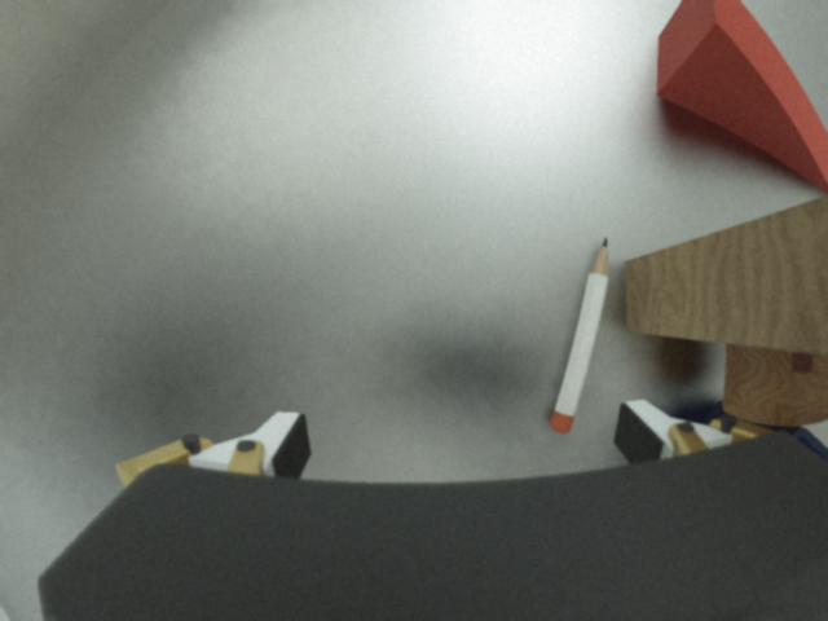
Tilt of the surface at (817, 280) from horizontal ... 90°
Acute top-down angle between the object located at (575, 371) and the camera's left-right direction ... 76°
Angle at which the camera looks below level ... 83°
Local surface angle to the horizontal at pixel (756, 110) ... 90°
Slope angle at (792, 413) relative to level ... 33°
